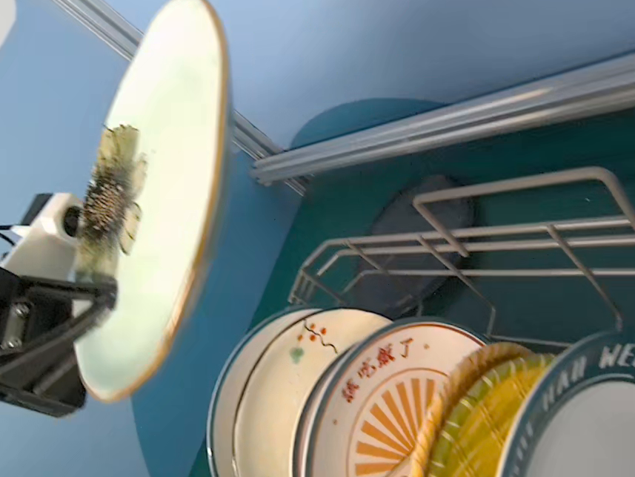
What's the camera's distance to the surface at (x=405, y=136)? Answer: Its depth is about 63.4 centimetres.
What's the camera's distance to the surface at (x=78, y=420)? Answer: Its depth is about 71.9 centimetres.
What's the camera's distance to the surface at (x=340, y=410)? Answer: Its depth is about 33.9 centimetres.
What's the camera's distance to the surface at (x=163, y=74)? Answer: Its depth is about 28.8 centimetres.
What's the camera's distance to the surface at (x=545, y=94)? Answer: Its depth is about 49.3 centimetres.
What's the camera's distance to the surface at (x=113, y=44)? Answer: Its depth is about 76.3 centimetres.
